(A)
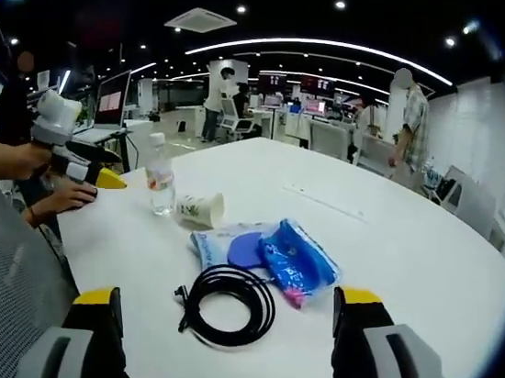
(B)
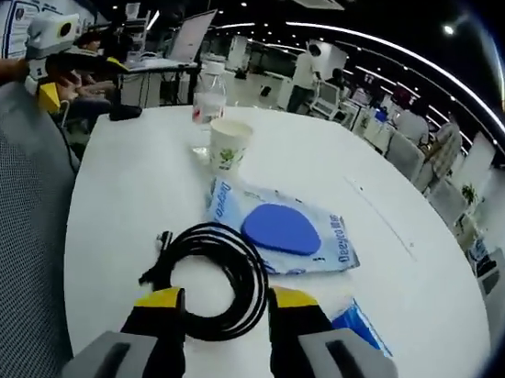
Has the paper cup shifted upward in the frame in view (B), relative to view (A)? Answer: Yes
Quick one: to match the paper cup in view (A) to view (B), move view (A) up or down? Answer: Up
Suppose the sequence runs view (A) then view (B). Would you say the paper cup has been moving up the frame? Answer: Yes
